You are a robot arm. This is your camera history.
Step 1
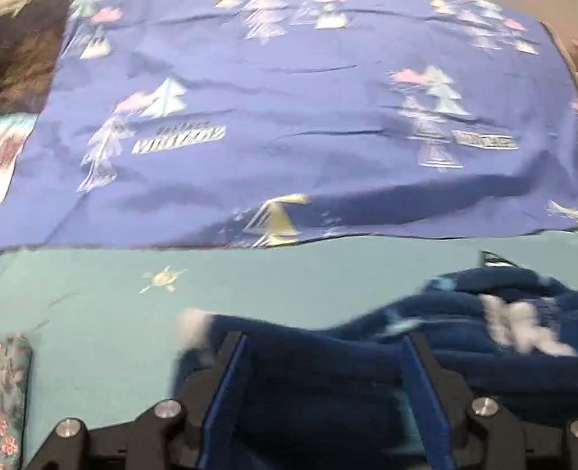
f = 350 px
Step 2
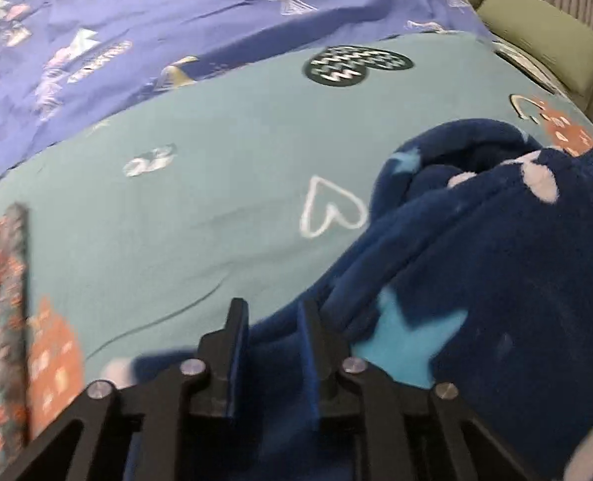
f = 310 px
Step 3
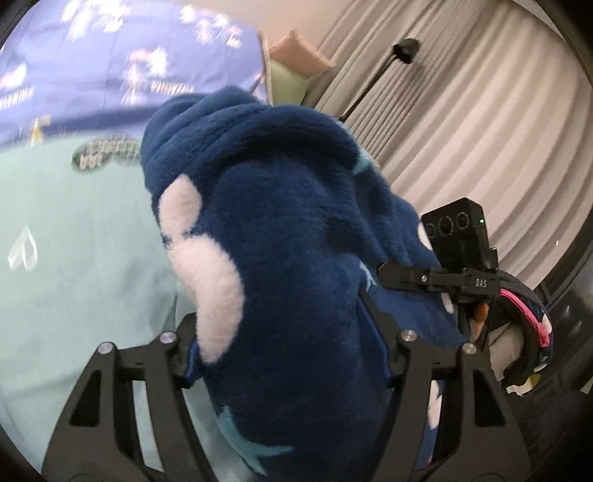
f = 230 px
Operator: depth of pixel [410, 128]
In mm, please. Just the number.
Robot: 961
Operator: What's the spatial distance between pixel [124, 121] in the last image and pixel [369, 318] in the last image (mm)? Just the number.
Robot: 700
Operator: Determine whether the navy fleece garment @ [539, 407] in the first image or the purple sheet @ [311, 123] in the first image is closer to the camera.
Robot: navy fleece garment
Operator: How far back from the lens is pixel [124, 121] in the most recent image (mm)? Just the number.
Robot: 452
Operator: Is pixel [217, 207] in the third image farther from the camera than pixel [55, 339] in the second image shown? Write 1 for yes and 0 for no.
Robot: 0
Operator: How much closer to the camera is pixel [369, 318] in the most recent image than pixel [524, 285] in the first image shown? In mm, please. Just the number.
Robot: 126
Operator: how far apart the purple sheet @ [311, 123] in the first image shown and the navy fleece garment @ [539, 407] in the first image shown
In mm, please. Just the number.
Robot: 537
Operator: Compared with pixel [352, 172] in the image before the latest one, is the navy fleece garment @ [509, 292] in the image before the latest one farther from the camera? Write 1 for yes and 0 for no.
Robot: 0
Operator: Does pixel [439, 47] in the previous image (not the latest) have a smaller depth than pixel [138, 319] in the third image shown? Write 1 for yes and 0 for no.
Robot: 0
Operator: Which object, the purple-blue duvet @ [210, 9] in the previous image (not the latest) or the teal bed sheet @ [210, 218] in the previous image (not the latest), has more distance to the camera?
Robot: purple-blue duvet
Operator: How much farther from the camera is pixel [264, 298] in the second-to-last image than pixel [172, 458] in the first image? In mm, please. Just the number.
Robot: 96
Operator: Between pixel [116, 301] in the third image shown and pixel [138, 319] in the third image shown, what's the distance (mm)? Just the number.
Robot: 24
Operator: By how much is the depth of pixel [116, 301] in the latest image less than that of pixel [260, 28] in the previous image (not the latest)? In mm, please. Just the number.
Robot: 346
